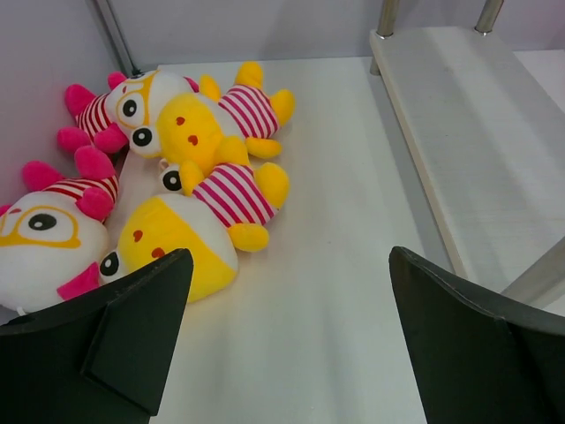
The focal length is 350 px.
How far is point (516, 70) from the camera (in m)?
0.480
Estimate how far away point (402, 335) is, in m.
0.326
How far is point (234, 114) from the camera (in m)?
0.435
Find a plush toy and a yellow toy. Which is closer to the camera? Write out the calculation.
Plush toy: at (169, 221), depth: about 30.9 cm
Yellow toy: at (203, 123), depth: about 39.2 cm
Depths: 30.9 < 39.2
Closer: plush toy
